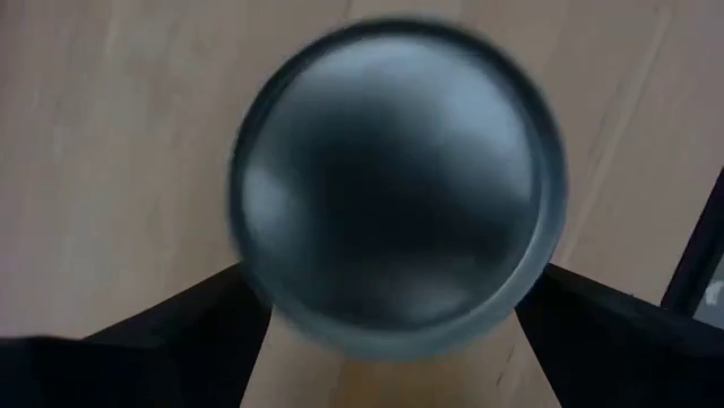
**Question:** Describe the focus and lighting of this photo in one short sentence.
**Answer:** The photo is blurry and rather dimly lit.

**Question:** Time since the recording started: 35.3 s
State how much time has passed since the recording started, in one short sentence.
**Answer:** 35.3 s have passed since the recording started.

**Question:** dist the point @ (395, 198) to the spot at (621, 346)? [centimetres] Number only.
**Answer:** 5.0

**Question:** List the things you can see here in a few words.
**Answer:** Round metallic object, black gripper fingers, wooden surface, dark-edged item at right

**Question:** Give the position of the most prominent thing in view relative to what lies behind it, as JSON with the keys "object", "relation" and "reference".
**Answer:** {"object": "round metallic object", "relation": "in front of", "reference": "wooden surface"}

